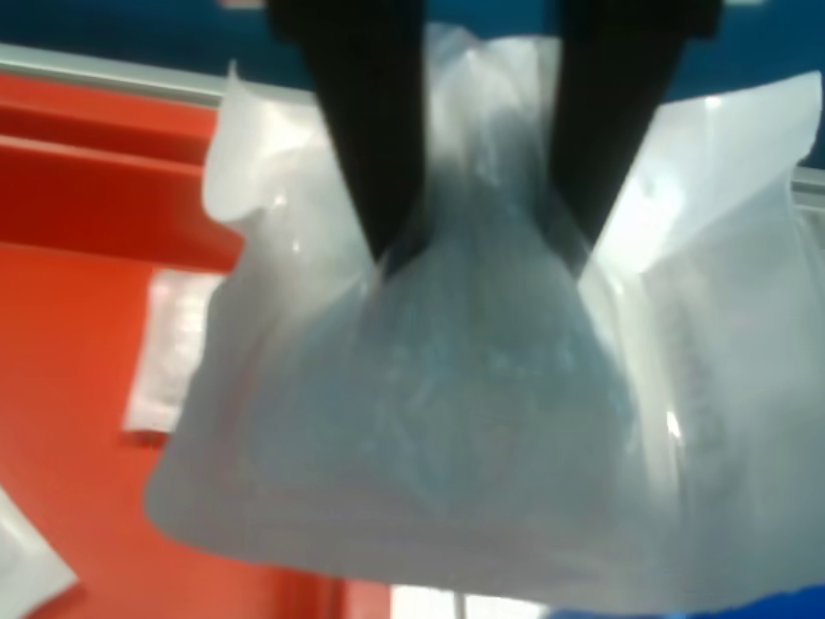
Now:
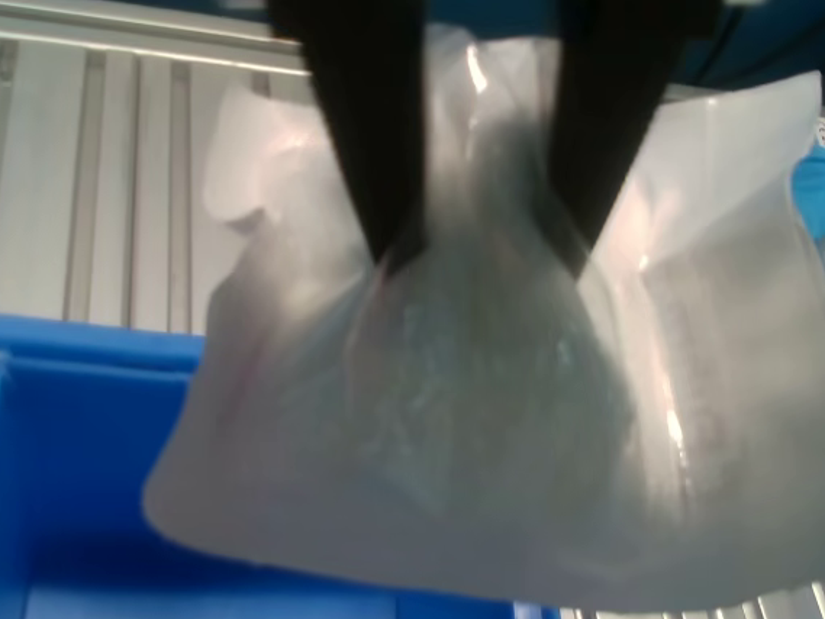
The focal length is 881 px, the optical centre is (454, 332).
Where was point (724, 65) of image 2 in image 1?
out of view
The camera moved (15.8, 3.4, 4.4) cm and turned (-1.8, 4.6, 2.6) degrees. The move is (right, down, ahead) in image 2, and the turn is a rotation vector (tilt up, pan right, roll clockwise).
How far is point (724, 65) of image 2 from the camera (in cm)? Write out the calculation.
In image 1: out of view, so can't triangulate
Estimated depth: about 63.7 cm
